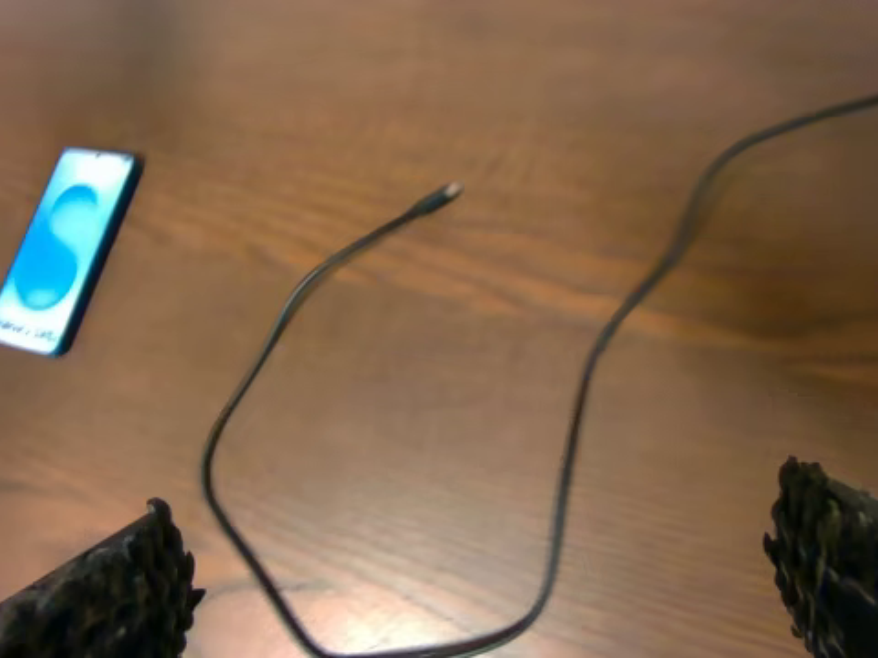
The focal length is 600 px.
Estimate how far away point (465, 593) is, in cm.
32.0
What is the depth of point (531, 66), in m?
0.401
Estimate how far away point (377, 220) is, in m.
0.393
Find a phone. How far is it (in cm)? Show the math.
Location: (39, 307)
Opposite edges: (22, 348), (103, 151)
Span in pixels = √((103 − 22)² + (348 − 151)²) = 213 px
Real span ≈ 15.6 cm
Depth = focal length × real span / span in pixels = 600 × 15.6 / 213 = 43.9 cm
